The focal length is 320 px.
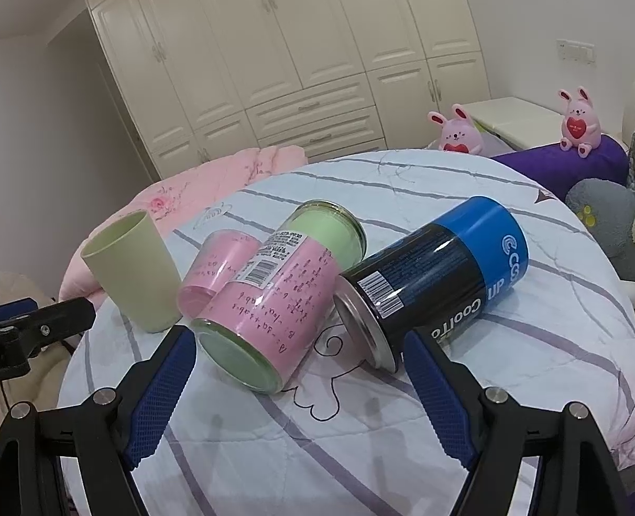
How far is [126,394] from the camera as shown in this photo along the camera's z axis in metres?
0.072

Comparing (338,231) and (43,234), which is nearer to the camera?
(338,231)

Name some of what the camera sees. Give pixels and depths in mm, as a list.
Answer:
- jar [282,291]: 182 mm

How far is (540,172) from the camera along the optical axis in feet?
1.878

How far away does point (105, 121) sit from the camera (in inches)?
104.68

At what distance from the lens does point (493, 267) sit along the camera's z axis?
16.0 centimetres

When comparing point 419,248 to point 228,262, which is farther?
point 228,262

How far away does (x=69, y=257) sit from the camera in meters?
2.143

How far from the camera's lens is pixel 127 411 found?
6.6cm

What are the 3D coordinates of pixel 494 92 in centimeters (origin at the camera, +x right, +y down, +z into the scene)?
(114.1, -102.4, 162.9)

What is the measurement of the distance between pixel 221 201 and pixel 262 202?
0.099m

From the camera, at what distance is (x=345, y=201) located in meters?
0.377

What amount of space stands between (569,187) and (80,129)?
3.519m

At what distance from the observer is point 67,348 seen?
0.707 meters

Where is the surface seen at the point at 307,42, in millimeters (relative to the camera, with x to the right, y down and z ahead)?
(-40, -1280, 1621)

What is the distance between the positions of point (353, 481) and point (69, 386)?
0.286 meters

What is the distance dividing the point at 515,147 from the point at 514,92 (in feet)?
2.617

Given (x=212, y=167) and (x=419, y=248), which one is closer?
(x=419, y=248)
